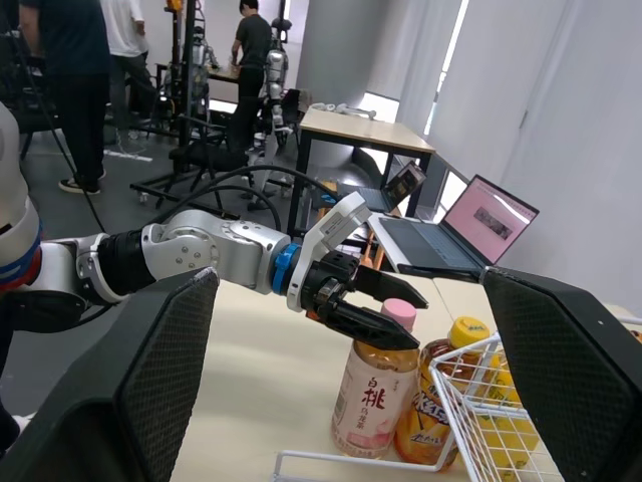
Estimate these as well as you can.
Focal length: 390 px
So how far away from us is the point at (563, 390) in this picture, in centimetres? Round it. 7 centimetres.
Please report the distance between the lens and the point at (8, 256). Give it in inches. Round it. 11 inches.
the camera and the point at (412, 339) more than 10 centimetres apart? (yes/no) Yes.
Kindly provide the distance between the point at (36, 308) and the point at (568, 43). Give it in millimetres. 1415 millimetres.
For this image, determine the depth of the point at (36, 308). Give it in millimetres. 321 millimetres.
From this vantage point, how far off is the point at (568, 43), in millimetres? 1139 millimetres.
